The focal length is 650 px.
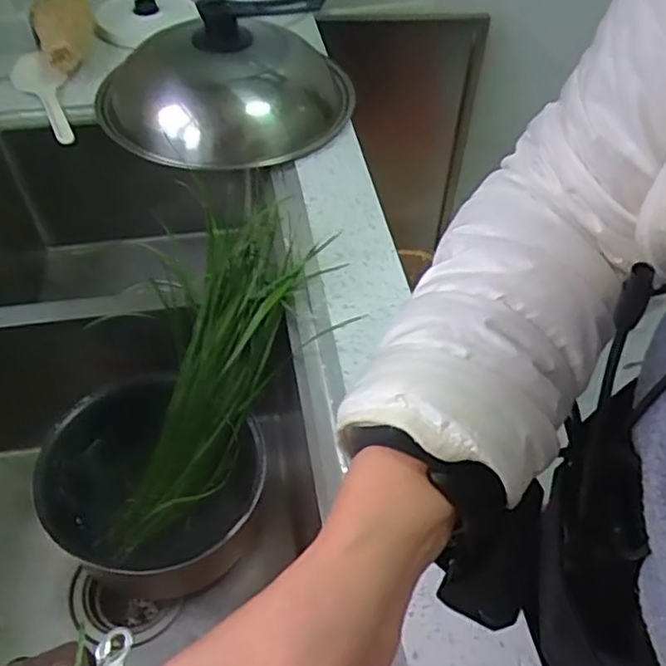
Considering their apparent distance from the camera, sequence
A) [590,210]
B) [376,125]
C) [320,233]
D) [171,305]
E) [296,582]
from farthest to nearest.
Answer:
1. [376,125]
2. [320,233]
3. [171,305]
4. [590,210]
5. [296,582]

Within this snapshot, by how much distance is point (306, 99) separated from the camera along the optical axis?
0.86 m

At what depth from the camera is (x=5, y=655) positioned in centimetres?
60.6

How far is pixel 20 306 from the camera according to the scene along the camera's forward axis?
2.048 feet

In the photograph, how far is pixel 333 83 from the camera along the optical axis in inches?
36.94

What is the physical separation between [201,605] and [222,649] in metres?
0.46

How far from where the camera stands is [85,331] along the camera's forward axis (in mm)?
631

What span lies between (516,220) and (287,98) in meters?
0.59

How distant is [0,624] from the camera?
24.60 inches

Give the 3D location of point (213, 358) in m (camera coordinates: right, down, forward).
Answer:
(-0.114, 0.024, 0.628)

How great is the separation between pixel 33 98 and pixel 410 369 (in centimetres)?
80.5

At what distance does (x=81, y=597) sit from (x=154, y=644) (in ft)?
0.28

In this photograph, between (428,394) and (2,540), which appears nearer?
(428,394)

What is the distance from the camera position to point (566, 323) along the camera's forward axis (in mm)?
296

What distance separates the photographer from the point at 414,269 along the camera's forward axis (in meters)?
1.49

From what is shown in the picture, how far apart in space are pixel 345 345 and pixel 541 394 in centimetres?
32.5

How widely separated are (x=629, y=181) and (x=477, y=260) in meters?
0.07

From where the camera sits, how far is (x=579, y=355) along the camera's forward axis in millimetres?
302

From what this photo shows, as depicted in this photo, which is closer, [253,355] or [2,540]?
[253,355]

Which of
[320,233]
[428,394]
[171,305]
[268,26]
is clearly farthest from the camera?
[268,26]

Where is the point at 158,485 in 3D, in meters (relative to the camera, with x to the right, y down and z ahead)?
(-0.174, 0.152, 0.651)

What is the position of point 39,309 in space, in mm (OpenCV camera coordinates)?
(-280, -23, 623)

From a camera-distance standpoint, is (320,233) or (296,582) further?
(320,233)
